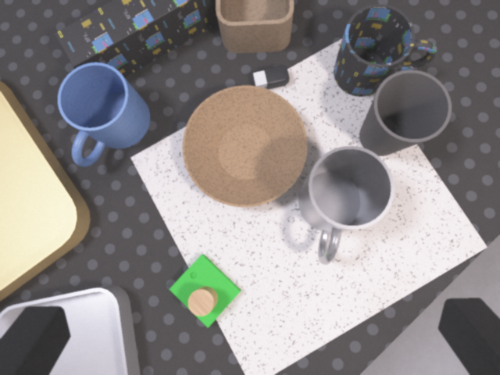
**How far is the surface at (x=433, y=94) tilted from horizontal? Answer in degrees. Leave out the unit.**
84

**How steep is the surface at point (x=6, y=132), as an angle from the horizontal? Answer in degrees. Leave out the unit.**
0

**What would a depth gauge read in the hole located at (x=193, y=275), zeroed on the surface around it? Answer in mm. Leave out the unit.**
4

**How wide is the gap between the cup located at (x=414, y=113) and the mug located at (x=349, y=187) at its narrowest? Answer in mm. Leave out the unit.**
29

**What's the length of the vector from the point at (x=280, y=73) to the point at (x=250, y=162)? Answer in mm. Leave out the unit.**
117

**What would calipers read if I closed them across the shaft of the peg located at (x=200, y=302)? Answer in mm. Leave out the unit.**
28

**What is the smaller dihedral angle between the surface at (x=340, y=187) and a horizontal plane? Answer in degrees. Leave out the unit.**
0

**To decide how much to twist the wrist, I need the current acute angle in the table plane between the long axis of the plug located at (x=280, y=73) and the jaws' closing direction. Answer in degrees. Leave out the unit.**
11

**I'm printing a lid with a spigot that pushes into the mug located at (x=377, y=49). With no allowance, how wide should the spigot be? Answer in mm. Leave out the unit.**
66

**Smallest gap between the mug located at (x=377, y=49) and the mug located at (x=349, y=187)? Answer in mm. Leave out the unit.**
98

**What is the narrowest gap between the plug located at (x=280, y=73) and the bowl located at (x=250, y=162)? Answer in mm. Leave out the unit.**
22

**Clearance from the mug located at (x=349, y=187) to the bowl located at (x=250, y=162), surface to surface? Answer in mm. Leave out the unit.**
8

